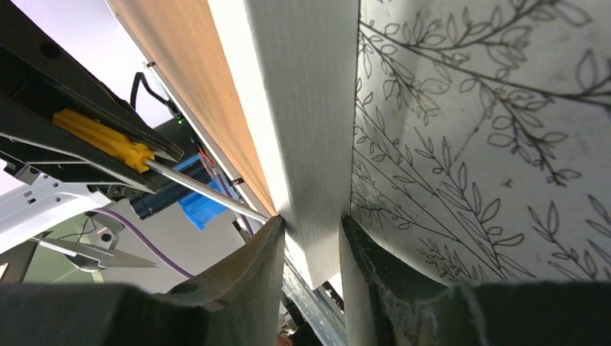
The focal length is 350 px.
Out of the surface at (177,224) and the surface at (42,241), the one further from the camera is the surface at (177,224).
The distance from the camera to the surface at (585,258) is 57 mm.
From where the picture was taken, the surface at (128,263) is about 943 mm away.
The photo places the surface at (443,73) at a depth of 63 mm.
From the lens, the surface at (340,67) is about 81 mm away.
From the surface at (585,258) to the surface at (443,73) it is 40 mm.
